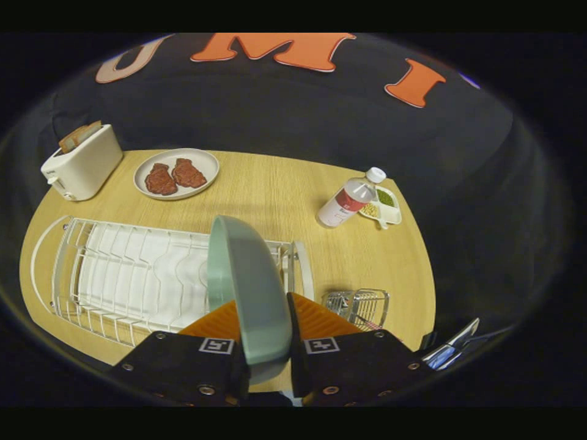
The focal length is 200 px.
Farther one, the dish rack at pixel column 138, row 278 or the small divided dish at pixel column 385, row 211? The small divided dish.
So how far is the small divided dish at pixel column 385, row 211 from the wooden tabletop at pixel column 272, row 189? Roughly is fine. 30 cm.
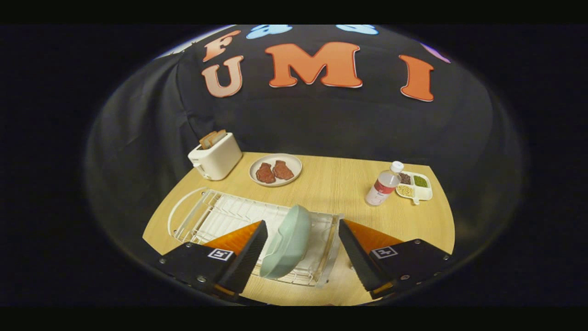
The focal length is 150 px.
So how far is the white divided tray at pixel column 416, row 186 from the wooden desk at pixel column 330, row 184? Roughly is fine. 32 cm.
